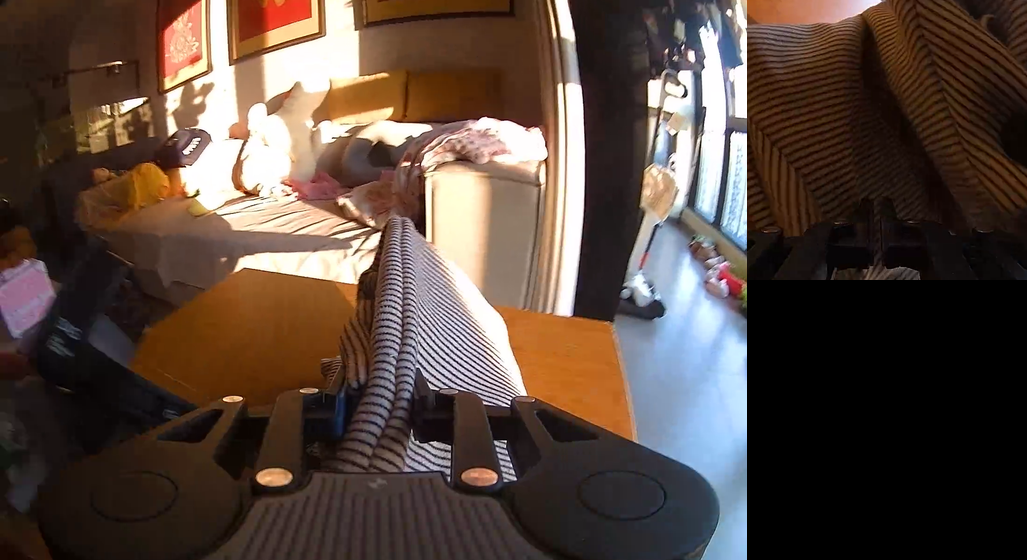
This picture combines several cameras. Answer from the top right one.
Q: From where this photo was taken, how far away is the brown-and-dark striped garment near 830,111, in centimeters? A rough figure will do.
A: The brown-and-dark striped garment near 830,111 has a depth from the camera of 14 centimeters.
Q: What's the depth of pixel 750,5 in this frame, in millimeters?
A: The range from the camera to pixel 750,5 is 218 millimeters.
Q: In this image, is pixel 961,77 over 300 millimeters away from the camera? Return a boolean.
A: False
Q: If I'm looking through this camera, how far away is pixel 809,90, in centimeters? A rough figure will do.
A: Along the camera's viewing axis, pixel 809,90 is 14 centimeters out.
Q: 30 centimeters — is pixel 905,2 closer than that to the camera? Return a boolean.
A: True
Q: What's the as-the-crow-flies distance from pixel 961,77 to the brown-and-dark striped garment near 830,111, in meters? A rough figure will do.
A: The estimated distance from the brown-and-dark striped garment near 830,111 to pixel 961,77 is 0.06 meters.
